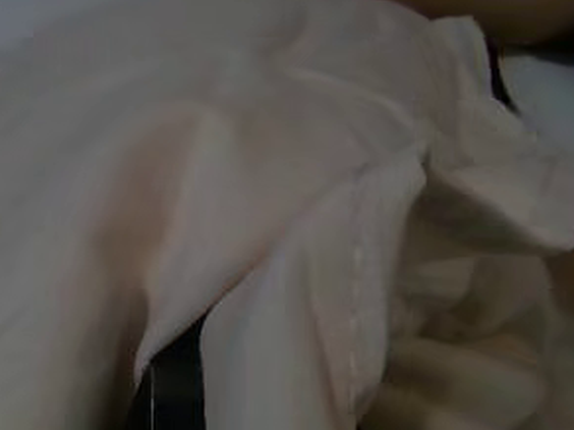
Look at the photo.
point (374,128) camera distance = 134 mm
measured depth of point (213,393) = 71 mm
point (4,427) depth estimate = 76 mm
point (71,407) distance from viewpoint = 77 mm
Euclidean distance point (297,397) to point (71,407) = 24 mm
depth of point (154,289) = 92 mm
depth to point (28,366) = 81 mm
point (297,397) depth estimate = 69 mm
